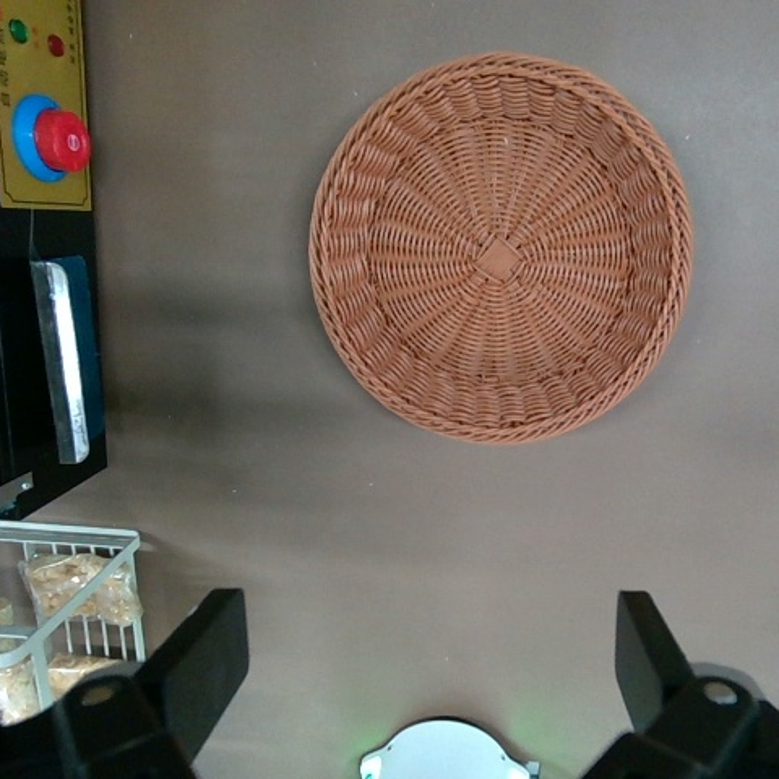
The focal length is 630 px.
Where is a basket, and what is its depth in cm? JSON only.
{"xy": [502, 231], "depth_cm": 51.2}
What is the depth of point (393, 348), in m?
0.540
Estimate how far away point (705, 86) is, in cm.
48.7
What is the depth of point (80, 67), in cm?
47.5
